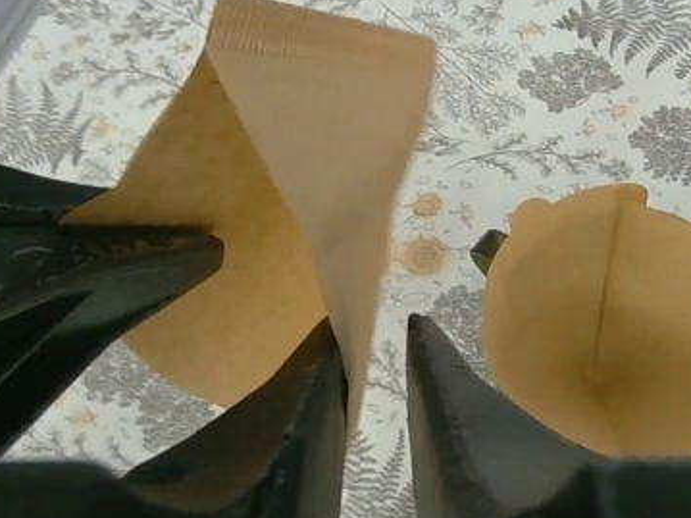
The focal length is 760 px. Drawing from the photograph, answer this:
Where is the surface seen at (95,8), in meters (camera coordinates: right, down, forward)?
(-0.221, -0.222, 0.671)

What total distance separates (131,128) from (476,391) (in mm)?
565

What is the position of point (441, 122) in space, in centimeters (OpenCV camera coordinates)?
(7.3, -10.3, 56.3)

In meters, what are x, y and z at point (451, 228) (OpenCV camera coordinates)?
(0.075, -0.022, 0.532)

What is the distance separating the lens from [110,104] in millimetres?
631

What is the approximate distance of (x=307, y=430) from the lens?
9.9 centimetres

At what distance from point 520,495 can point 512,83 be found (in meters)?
0.531

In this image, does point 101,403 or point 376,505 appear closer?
point 376,505

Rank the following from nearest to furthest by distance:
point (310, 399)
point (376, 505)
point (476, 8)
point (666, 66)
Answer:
1. point (310, 399)
2. point (376, 505)
3. point (666, 66)
4. point (476, 8)

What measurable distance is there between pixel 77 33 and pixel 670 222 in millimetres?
556

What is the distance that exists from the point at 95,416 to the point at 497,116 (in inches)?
14.23

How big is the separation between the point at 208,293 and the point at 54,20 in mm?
593

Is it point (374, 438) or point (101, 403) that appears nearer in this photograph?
point (374, 438)

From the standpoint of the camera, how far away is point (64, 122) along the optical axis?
2.084ft

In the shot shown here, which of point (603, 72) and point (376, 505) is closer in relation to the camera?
point (376, 505)

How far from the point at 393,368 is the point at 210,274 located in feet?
1.170

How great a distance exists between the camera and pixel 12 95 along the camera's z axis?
25.84 inches

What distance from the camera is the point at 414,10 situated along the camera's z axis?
0.601 metres

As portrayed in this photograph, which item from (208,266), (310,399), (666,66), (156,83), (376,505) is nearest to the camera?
(310,399)

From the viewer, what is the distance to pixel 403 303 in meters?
0.521

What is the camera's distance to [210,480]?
73mm

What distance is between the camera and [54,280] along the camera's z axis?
118 millimetres

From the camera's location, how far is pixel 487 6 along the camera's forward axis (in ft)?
1.932
